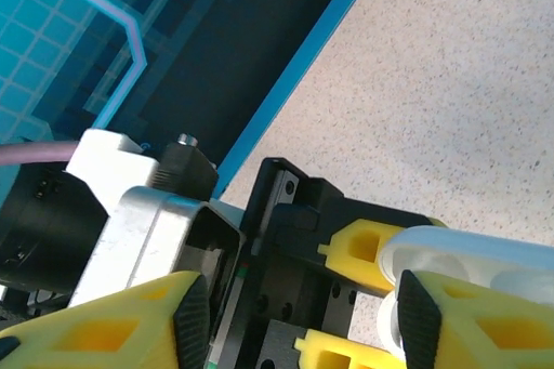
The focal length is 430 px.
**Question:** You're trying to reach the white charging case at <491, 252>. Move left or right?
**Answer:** The white charging case at <491, 252>? right.

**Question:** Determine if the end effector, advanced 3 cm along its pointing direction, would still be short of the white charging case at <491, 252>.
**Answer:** No.

